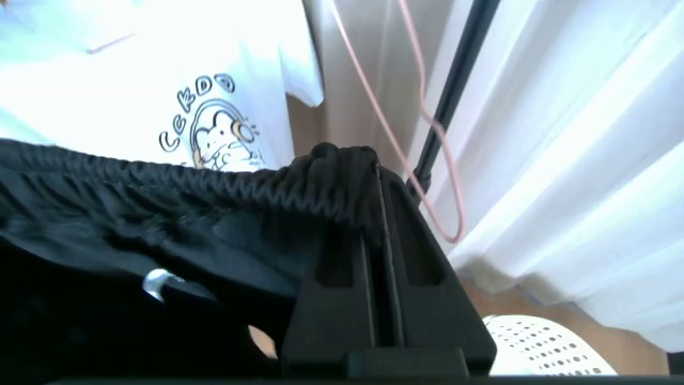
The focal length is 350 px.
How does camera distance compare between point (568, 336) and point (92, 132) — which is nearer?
point (92, 132)

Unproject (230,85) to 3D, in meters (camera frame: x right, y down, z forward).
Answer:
(-0.172, -0.167, 0.536)

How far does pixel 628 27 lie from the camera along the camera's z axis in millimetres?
416

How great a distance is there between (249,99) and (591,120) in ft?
1.780

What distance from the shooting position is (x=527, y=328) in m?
0.931

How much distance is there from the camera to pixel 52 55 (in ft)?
1.158

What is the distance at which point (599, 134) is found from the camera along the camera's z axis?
22.35 inches

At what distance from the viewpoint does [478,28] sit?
0.273 meters

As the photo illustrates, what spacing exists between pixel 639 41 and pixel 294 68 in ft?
1.601

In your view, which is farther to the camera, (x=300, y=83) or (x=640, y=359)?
(x=640, y=359)

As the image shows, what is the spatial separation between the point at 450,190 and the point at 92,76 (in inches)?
30.08

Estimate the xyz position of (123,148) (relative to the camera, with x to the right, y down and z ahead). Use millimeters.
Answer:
(-303, -62, 477)

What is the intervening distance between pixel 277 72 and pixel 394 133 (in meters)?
0.291

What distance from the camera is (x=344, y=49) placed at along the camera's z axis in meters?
0.584

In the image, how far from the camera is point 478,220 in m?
0.866

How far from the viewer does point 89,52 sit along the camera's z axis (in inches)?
14.81

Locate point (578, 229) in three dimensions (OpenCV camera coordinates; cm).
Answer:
(51.8, 8.1, 74.9)

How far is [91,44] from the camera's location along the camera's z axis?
374 millimetres

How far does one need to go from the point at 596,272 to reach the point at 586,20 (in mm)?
764

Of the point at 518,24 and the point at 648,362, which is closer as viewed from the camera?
the point at 518,24

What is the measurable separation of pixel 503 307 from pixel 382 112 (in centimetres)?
88.0

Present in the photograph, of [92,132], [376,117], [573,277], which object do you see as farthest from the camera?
[573,277]

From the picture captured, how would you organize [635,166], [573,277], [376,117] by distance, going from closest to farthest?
1. [635,166]
2. [376,117]
3. [573,277]
